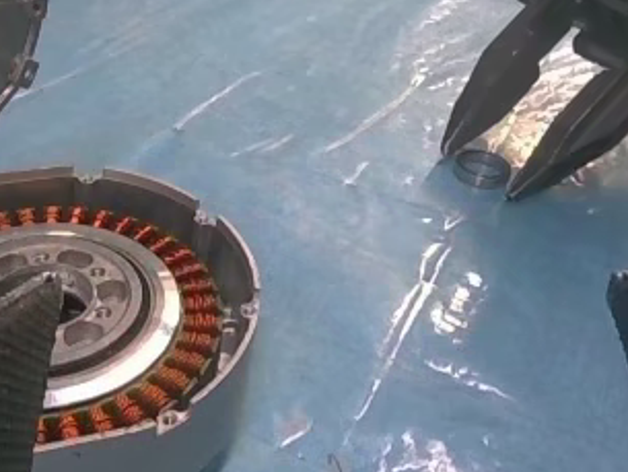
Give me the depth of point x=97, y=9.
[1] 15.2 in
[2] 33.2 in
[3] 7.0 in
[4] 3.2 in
[1] 15.2 in
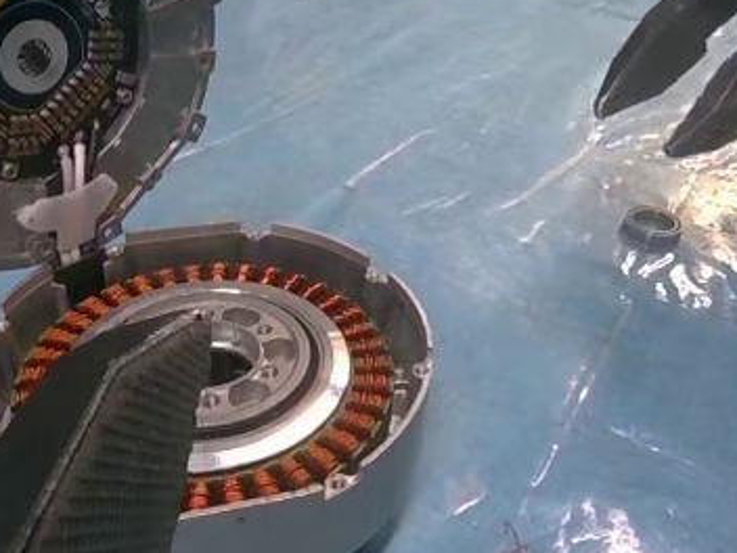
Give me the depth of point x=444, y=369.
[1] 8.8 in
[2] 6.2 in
[1] 8.8 in
